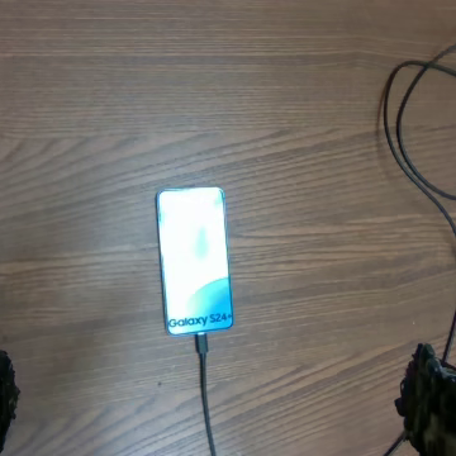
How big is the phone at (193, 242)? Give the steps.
Real span ≈ 15.8 cm
Edge pixels: (189, 189), (200, 333)
Span in the image = sqrt((200 - 189)^2 + (333 - 189)^2) = 144 px
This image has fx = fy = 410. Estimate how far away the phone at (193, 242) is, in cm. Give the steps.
Distance = focal length * real span / span in the image = 410 * 15.8 / 144 = 45.0 cm
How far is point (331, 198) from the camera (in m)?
0.515
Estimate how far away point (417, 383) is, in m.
0.095
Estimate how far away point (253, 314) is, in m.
0.475
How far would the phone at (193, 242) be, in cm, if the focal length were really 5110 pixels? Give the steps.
Distance = focal length * real span / span in the image = 5110 * 15.8 / 144 = 560.7 cm
